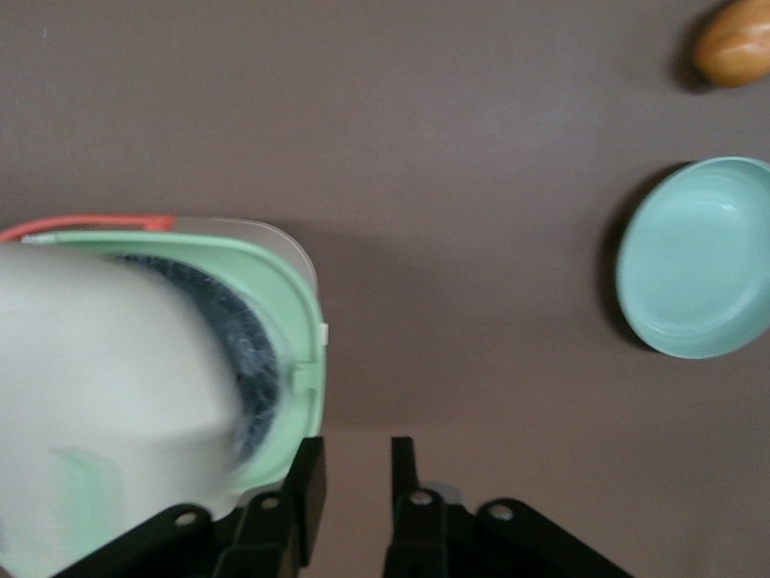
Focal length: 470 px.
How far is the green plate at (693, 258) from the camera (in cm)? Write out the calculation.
Real size: about 19.6 cm
Opposite edges: (693, 164), (693, 358)
Size in the image = 358 - 164 = 194 px
Distance = focal length * real size / size in the image = 470 * 19.6 / 194 = 47.5 cm
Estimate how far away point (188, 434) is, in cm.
21.3
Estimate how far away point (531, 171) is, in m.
0.42
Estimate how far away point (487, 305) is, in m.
0.45
